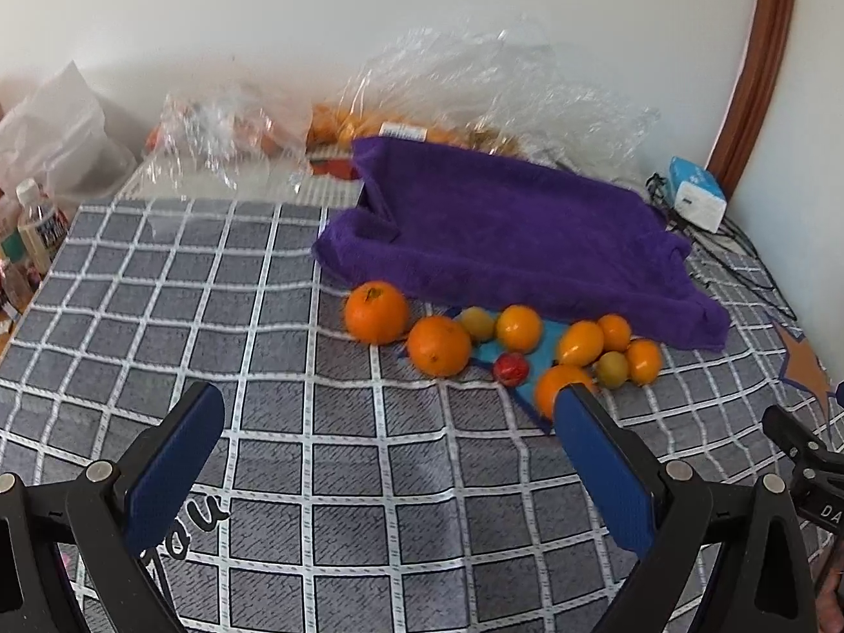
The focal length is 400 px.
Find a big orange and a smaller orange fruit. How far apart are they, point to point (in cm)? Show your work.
Big orange: pixel (376, 312), depth ≈ 24.7 cm
Smaller orange fruit: pixel (519, 326), depth ≈ 25.9 cm
Gap across the image ≈ 9.8 cm
Depth gap = 25.9 - 24.7 = 1.2 cm
Straight-line distance = √(gap across the image² + depth gap²) = √(9.8² + 1.2²) = 9.9 cm
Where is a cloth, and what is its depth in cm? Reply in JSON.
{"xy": [459, 228], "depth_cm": 36.5}
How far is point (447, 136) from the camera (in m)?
0.464
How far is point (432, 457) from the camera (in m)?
0.204
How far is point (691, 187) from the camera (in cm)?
45.5
